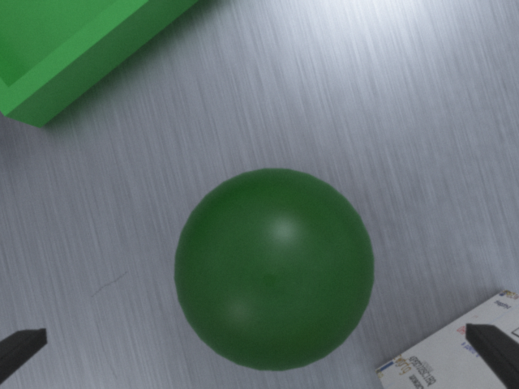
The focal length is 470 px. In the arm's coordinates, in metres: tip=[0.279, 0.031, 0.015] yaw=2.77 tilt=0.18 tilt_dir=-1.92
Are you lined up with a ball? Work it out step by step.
Ball: pixel (274, 269)
Spot straight below the gripper: (257, 324)
Offset right in the image ≈ 0.005 m
Offset up in the image ≈ 0.015 m
Image right, in the arm's axes = (cos(yaw), sin(yaw)) = (cos(2.77), sin(2.77)) = (-0.932, 0.363)
Image up, in the arm's axes = (-sin(yaw), cos(yaw)) = (-0.363, -0.932)
Move = offset right × image right + offset up × image up = 0.005 × (-0.932, 0.363) + 0.015 × (-0.363, -0.932) = (-0.010, -0.012) m
New position = tip + move = (0.279, 0.031) + (-0.010, -0.012) = (0.269, 0.019) m
Length of the move = √((-0.010)² + (-0.012)²) = 0.016 m
Lined up (within 0.02 m)? 0.016 < 0.02, so yes
